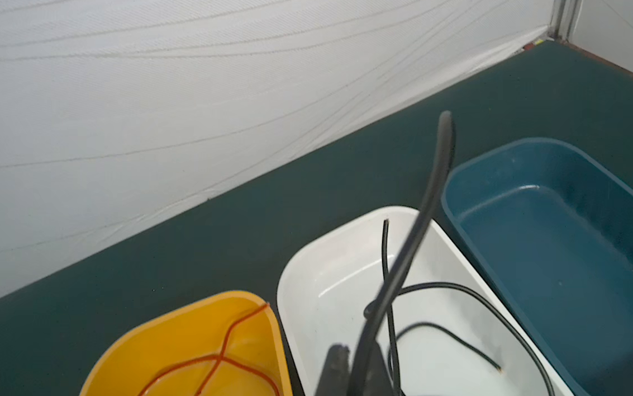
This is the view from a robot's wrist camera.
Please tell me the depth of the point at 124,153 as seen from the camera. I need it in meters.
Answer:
Close to 0.470 m.
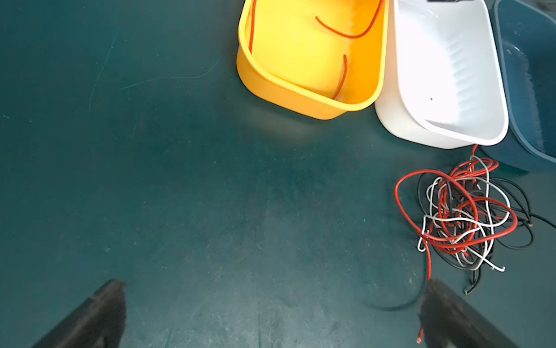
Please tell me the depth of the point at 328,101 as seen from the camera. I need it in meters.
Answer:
Close to 0.292 m.
